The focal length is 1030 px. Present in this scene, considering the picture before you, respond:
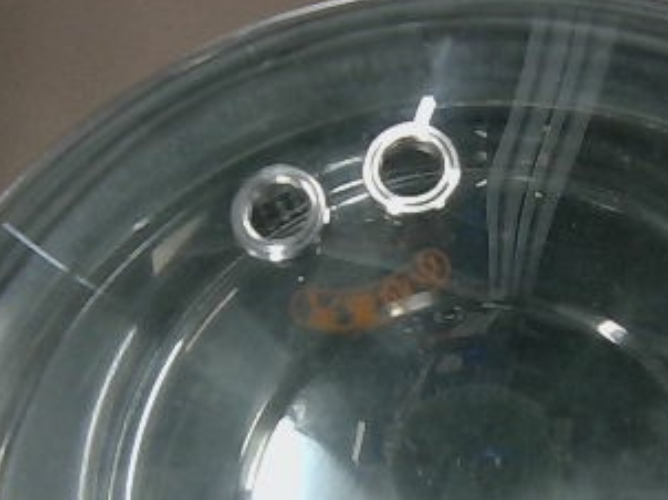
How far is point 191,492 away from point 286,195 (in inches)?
2.78

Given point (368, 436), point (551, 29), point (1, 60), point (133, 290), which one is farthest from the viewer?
point (1, 60)

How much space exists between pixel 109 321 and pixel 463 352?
0.08 meters

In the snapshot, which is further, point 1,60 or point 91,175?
point 1,60

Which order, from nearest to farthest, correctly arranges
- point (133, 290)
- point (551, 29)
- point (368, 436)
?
point (551, 29), point (133, 290), point (368, 436)

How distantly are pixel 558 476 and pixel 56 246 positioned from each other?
0.405 ft

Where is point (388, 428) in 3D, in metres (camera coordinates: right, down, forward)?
(0.012, 0.041, 0.236)

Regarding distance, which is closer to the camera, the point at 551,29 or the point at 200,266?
the point at 551,29

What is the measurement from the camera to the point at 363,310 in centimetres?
23.3

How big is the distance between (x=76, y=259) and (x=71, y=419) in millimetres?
35

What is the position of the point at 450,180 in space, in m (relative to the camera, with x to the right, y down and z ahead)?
(0.025, -0.015, 0.219)

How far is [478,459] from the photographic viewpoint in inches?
9.31

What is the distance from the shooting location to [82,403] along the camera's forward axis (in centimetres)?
21.7

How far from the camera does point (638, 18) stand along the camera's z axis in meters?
0.19

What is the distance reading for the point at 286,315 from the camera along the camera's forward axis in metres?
0.23

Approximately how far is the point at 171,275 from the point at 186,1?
0.14 m

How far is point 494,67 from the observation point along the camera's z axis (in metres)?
0.20

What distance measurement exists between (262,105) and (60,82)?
0.484 ft

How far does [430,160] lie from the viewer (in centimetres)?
21.5

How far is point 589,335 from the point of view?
23.6 cm

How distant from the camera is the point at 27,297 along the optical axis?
0.659 ft

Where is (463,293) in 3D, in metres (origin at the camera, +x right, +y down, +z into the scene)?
(0.029, 0.010, 0.234)
